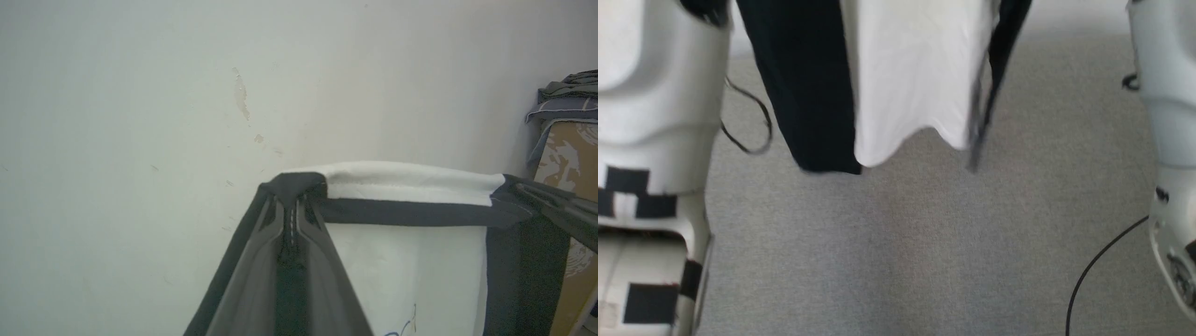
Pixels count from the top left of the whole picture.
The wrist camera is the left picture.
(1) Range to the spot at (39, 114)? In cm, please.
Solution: Around 27.2 centimeters
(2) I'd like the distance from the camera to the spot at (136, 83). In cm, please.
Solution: Around 30.2 centimeters
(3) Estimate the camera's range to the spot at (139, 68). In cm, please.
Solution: Around 30.3 centimeters
